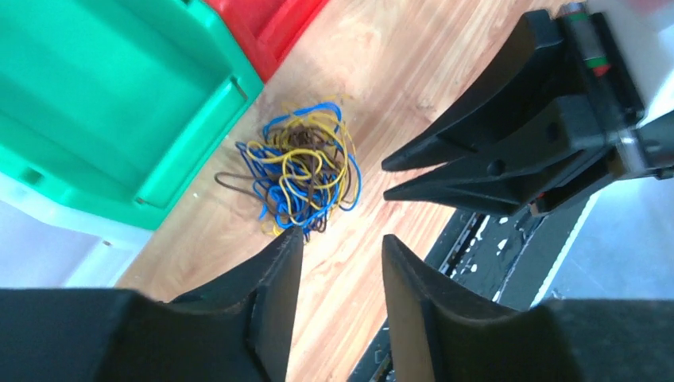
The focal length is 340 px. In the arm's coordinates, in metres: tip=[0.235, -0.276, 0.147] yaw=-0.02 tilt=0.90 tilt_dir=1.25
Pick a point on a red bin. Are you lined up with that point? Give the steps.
Red bin: at (268, 23)
Going straight down, the gripper lands at: (291, 215)
Offset right in the image ≈ -0.021 m
Offset up in the image ≈ 0.126 m
Image right, in the arm's axes = (cos(yaw), sin(yaw)) = (cos(-0.02), sin(-0.02)) = (1.000, -0.020)
Image up, in the arm's axes = (-sin(yaw), cos(yaw)) = (0.020, 1.000)
Move = offset right · image right + offset up · image up = -0.021 · (1.000, -0.020) + 0.126 · (0.020, 1.000) = (-0.018, 0.126) m
New position = tip + move = (0.235, -0.276) + (-0.018, 0.126) = (0.217, -0.150) m
Length of the move = √((-0.018)² + 0.126²) = 0.127 m
Lined up (within 0.02 m)? 0.127 ≥ 0.02, so no
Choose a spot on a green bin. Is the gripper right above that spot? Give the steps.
Green bin: at (132, 83)
Going straight down, the gripper lands at: (291, 215)
Offset right in the image ≈ -0.106 m
Offset up in the image ≈ 0.088 m
Image right, in the arm's axes = (cos(yaw), sin(yaw)) = (cos(-0.02), sin(-0.02)) = (1.000, -0.020)
Image up, in the arm's axes = (-sin(yaw), cos(yaw)) = (0.020, 1.000)
Move = offset right · image right + offset up · image up = -0.106 · (1.000, -0.020) + 0.088 · (0.020, 1.000) = (-0.104, 0.090) m
New position = tip + move = (0.235, -0.276) + (-0.104, 0.090) = (0.131, -0.186) m
Length of the move = √((-0.104)² + 0.090²) = 0.138 m
Lined up (within 0.02 m)? 0.138 ≥ 0.02, so no
